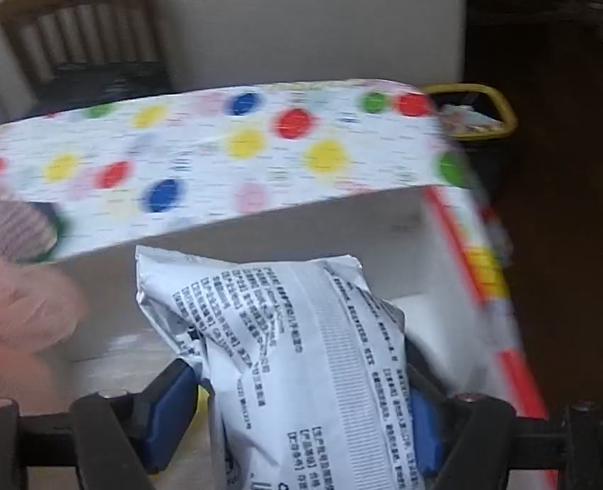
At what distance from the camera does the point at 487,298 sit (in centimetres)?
23.9

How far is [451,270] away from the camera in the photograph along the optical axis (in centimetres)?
28.2

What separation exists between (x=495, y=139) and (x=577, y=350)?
1.732 feet

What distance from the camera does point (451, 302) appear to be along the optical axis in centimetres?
30.2

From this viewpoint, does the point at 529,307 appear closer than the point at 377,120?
No

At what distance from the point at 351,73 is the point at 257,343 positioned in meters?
1.247

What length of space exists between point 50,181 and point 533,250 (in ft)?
3.754

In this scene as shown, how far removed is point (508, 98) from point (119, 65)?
128.8 cm

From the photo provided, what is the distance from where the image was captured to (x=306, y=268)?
0.140 m

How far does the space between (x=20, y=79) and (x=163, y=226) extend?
1.075 meters

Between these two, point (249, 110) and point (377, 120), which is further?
point (249, 110)

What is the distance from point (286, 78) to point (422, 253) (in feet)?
3.438

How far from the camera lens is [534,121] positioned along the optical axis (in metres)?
1.599

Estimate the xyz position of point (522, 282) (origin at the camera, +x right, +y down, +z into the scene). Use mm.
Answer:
(537, 91, 1201)

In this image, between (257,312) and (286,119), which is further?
(286,119)

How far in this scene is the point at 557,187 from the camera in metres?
1.396

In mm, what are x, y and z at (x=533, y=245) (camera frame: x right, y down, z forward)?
(599, 0, 1270)

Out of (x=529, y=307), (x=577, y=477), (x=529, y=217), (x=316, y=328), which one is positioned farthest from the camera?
(x=529, y=217)

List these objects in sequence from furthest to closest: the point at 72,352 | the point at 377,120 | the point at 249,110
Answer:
1. the point at 249,110
2. the point at 377,120
3. the point at 72,352

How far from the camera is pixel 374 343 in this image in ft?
0.418

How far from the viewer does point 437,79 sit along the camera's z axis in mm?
1301

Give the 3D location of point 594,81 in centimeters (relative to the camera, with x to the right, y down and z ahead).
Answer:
(112.5, -62.9, 173.0)

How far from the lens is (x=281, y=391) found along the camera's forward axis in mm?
119
